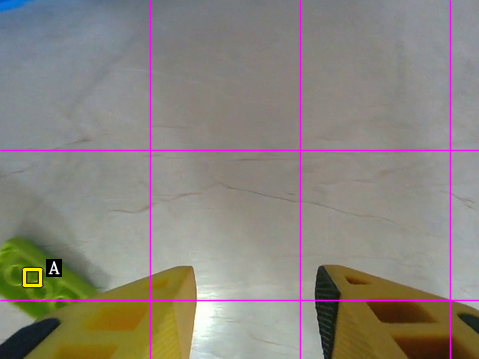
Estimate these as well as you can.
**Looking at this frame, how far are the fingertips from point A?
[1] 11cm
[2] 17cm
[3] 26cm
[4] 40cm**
[2]

